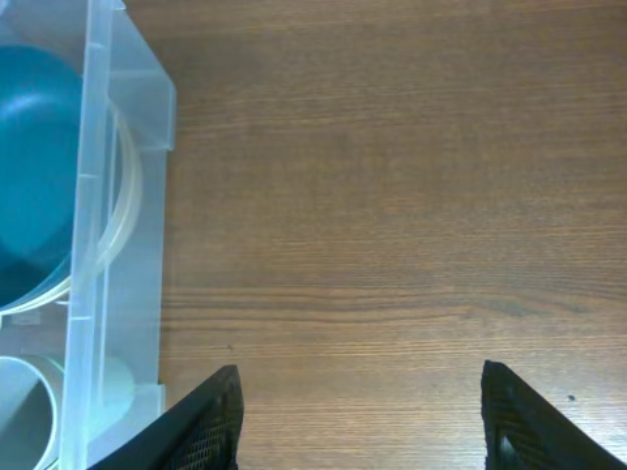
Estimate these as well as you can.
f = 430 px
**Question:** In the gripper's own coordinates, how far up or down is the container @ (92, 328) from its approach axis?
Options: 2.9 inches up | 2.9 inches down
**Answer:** 2.9 inches down

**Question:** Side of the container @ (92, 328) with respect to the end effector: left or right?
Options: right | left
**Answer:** left

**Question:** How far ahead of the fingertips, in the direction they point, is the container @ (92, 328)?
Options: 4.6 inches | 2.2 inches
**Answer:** 4.6 inches

